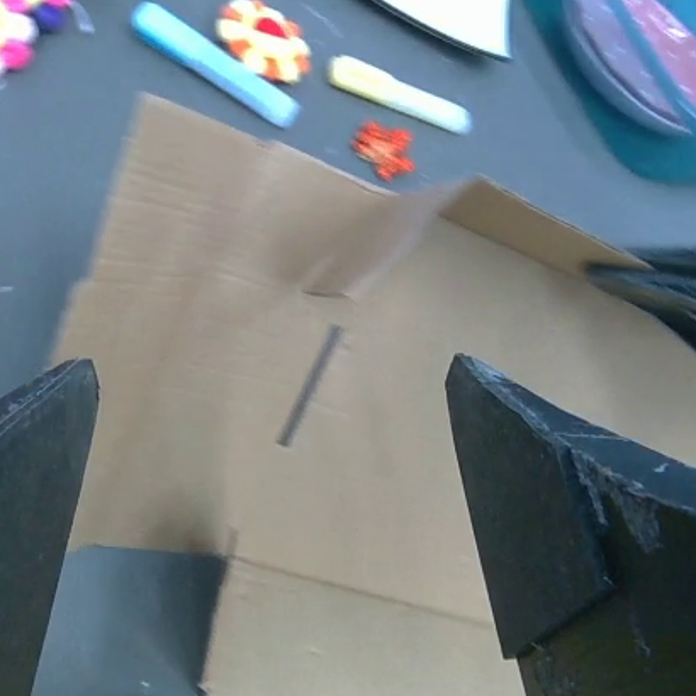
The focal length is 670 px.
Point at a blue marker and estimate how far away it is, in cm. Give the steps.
Position in the image: (175, 38)
Edge pixels: (135, 12), (294, 118)
Span in the image = sqrt((294 - 135)^2 + (118 - 12)^2) = 191 px
Physical span: about 12.1 cm
Depth = focal length * physical span / span in the image = 670 * 12.1 / 191 = 42.4 cm
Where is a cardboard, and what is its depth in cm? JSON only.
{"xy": [240, 246], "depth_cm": 24.7}
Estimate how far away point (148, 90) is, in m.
0.411
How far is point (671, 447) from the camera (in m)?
0.332
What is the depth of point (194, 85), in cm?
42.8
